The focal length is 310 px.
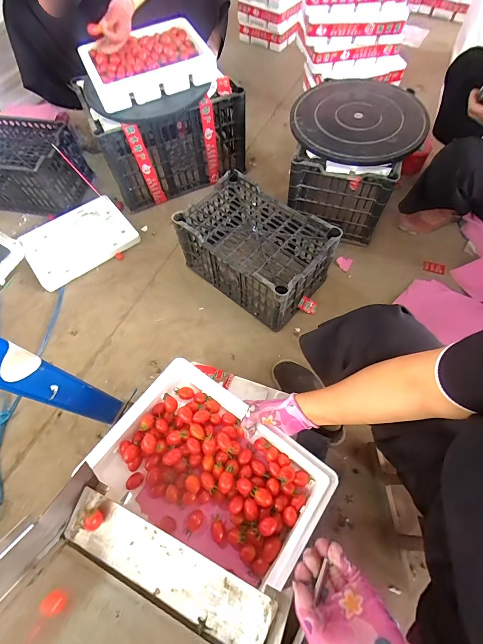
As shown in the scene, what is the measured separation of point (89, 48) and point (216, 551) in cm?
124.8

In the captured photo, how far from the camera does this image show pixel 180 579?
39.3 centimetres

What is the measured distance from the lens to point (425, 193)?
759 mm

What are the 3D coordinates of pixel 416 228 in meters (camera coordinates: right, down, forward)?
(0.586, -0.313, 1.029)

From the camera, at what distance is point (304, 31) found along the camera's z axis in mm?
1048

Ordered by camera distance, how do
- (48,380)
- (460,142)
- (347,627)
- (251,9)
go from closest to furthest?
1. (347,627)
2. (48,380)
3. (460,142)
4. (251,9)

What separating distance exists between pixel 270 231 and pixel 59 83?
3.079 feet

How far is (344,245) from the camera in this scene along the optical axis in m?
1.042

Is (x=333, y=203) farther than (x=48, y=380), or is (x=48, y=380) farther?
(x=333, y=203)

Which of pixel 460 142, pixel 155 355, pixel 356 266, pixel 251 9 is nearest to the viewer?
pixel 460 142

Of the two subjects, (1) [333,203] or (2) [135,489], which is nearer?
(2) [135,489]

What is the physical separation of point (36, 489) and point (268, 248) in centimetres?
84.5

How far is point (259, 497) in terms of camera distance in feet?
1.577

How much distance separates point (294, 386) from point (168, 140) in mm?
833

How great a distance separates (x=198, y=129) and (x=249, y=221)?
0.377 m

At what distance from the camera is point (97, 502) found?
0.424 metres

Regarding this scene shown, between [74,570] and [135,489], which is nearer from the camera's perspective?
[74,570]

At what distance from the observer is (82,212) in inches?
43.30

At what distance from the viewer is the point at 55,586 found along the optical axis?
1.265 ft

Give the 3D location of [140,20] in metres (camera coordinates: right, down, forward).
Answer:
(-0.380, -1.131, 1.151)

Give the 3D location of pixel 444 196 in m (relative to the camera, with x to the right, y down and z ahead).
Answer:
(0.500, -0.309, 0.755)

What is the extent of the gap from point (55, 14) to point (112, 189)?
49.2 cm

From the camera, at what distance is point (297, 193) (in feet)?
3.094
